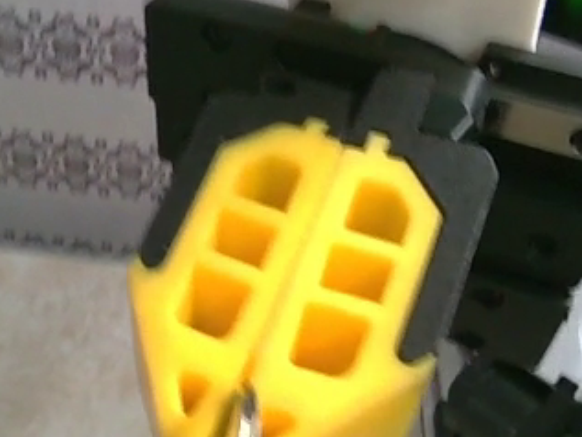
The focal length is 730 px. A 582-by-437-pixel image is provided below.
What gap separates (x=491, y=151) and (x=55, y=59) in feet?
2.134

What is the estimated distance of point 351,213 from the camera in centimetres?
12.2

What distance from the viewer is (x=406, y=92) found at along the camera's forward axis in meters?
0.132

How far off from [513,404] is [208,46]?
373 millimetres

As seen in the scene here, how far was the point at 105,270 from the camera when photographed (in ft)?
2.463

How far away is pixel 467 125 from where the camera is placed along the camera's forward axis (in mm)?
129

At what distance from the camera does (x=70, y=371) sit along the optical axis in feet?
2.040

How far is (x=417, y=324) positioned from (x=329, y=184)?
0.091 ft

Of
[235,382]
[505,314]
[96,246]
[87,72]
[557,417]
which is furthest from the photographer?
[96,246]

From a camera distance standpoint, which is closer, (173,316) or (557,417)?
(173,316)

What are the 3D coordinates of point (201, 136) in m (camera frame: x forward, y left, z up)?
(0.129, 0.016, 0.015)

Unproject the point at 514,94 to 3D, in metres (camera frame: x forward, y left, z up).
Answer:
(0.145, -0.044, 0.024)

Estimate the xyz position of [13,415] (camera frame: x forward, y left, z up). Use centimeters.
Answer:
(57.5, 22.8, -16.2)

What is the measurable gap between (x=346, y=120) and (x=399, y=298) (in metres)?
0.036

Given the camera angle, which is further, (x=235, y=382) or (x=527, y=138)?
(x=527, y=138)

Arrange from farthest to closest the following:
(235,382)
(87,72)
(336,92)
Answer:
1. (87,72)
2. (336,92)
3. (235,382)

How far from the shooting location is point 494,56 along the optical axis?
146 millimetres

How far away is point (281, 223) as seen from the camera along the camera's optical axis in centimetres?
11.9

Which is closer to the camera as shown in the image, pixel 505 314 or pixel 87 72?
pixel 505 314

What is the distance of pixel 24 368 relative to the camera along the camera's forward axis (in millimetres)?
621

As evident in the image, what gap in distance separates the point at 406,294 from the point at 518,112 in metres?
0.053

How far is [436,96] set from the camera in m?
0.132

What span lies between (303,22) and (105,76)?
2.034ft
